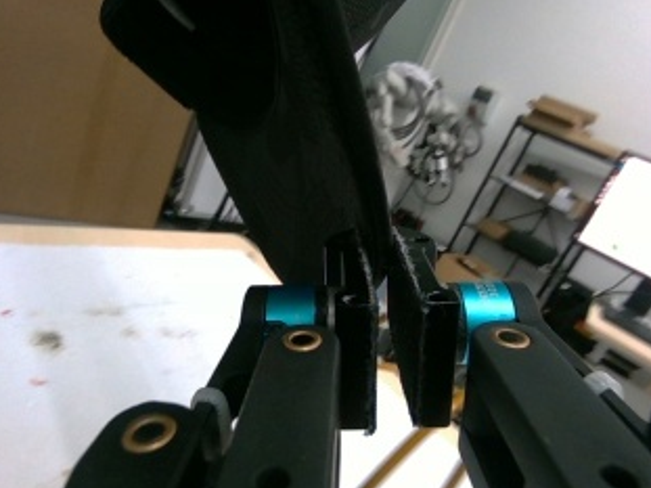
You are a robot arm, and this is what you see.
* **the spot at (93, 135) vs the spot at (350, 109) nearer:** spot at (350, 109)
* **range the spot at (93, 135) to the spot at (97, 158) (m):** 0.10
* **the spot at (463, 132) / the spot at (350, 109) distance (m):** 3.79
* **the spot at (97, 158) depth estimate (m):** 1.89
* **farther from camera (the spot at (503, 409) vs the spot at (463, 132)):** spot at (463, 132)
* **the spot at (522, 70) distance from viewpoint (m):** 3.41
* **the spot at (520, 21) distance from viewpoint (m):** 3.43
